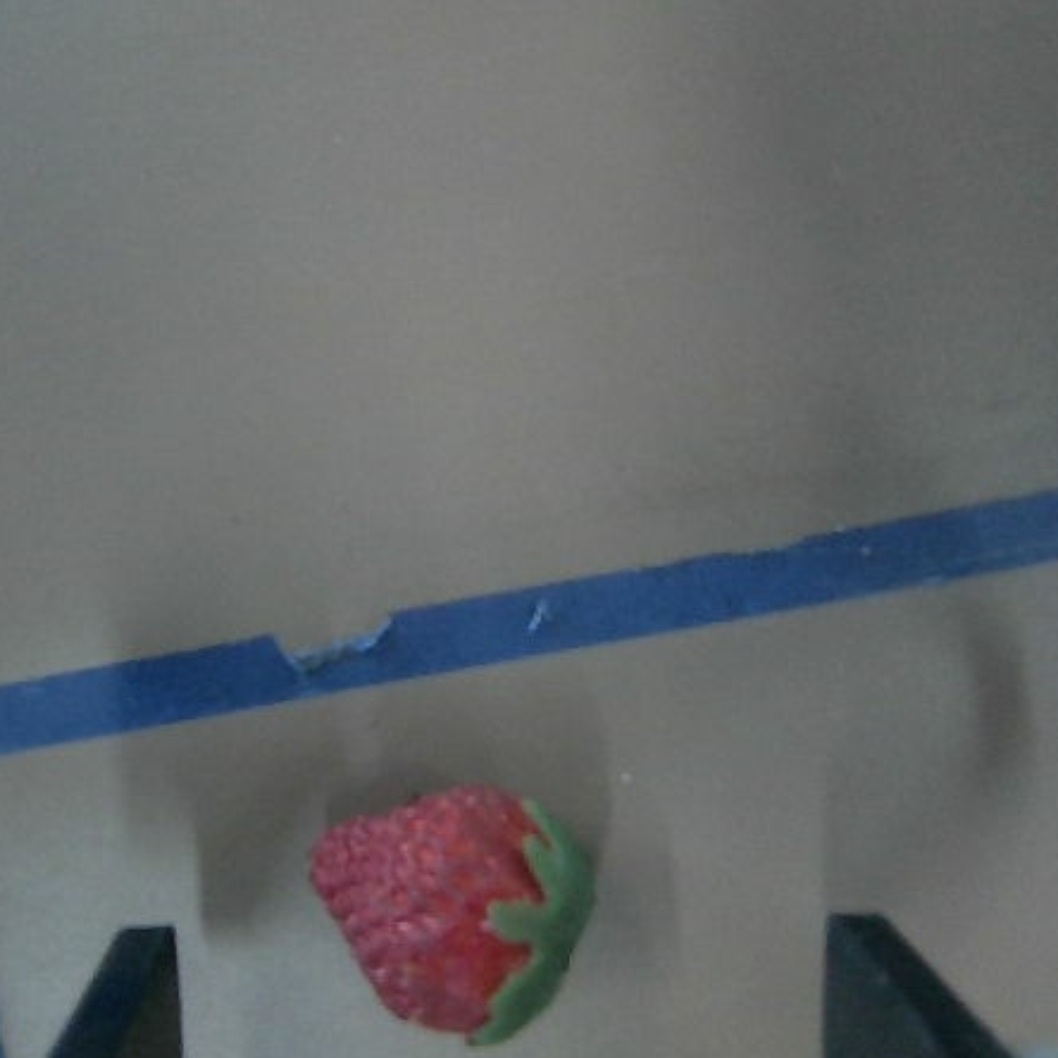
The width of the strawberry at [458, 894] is 30 mm.
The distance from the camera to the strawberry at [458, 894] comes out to 133 mm.
